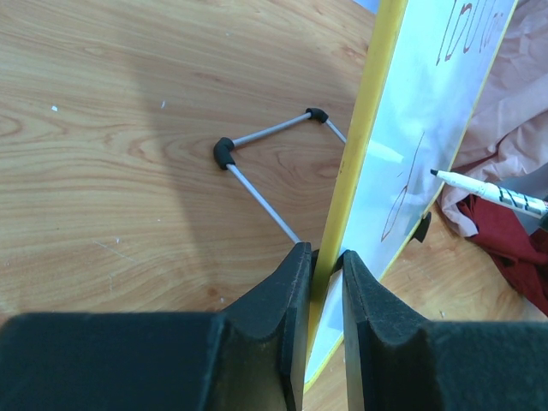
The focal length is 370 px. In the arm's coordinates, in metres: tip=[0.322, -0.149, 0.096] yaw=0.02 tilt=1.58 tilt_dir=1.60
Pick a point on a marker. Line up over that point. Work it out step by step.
Marker: at (527, 205)
Where the gripper would land: (326, 255)
Gap right in the picture ≈ 0.106 m
Gap up in the picture ≈ 0.058 m
Picture right, in the arm's axes = (cos(yaw), sin(yaw)) = (cos(0.02), sin(0.02)) = (1.000, 0.020)
Picture up, in the arm's axes = (-sin(yaw), cos(yaw)) = (-0.020, 1.000)
Move = gap right · picture right + gap up · picture up = 0.106 · (1.000, 0.020) + 0.058 · (-0.020, 1.000) = (0.105, 0.060) m
New position = tip + move = (0.322, -0.149) + (0.105, 0.060) = (0.427, -0.089) m
Distance to move = √(0.105² + 0.060²) = 0.121 m
Already lined up (within 0.02 m)? 0.121 ≥ 0.02, so no
